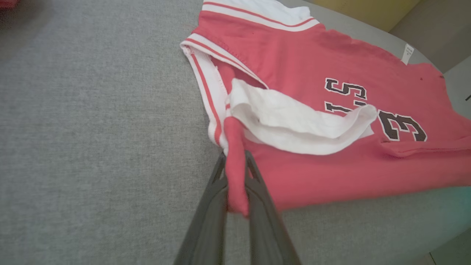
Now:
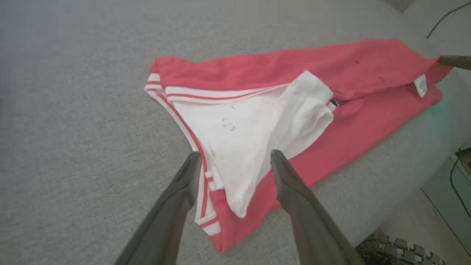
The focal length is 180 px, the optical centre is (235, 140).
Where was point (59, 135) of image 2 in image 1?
[94, 53]
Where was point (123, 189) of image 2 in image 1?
[137, 118]
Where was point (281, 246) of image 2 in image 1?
hidden
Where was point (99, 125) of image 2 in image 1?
[135, 57]
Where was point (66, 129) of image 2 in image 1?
[104, 49]
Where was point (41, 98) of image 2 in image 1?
[91, 21]
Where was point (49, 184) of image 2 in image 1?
[67, 89]
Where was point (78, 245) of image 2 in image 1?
[69, 154]
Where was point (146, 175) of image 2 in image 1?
[164, 113]
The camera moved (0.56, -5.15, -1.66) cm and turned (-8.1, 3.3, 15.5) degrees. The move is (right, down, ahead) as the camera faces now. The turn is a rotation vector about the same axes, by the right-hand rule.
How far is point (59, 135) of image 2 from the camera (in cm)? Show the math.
In image 1: (94, 53)
Lens distortion: too large to triangulate
Estimated depth ≈ 14.1 cm
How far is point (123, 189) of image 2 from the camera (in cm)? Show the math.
In image 1: (137, 118)
Lens distortion: small
Corrected for the turn = (137, 118) rotated by (8.1, -3.3, -15.5) degrees = (115, 121)
Shift in y = 121 − 189 = -68 px
Pixels from centre = 121 − 140 = -19 px
Depth = (focal length × move down − pixels from centre × move ahead) / shift = (180 × (-5.15) − (-19) × (-1.66)) / (-68) = (-927 − 31.54) / (-68) = -958.54 / (-68) = 14.1 cm
